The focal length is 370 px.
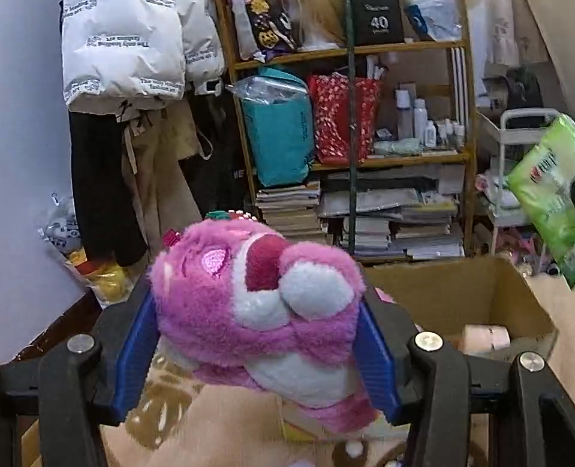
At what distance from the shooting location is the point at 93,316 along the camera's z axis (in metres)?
1.209

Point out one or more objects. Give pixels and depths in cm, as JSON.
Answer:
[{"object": "wooden shelf", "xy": [379, 49], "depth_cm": 88.6}, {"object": "black box", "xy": [375, 16], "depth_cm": 85.8}]

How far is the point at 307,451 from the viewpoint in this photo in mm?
312

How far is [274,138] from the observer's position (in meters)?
0.994

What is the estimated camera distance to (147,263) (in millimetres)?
1102

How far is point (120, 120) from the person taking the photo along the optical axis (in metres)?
0.865

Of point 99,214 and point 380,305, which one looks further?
point 99,214

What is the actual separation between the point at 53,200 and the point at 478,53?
59.53 inches

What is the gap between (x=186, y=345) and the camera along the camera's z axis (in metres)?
0.100

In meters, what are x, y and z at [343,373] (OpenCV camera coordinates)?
(0.017, 0.041, 0.102)

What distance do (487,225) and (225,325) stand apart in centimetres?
131.7

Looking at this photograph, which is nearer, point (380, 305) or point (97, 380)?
point (97, 380)

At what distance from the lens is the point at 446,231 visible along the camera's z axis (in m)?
1.131

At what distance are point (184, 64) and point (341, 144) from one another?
485 millimetres

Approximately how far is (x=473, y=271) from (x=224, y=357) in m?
0.361

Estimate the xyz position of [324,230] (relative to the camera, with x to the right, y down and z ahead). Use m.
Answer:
(0.114, -0.008, 1.156)

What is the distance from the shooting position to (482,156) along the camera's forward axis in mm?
1034

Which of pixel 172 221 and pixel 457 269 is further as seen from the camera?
pixel 172 221
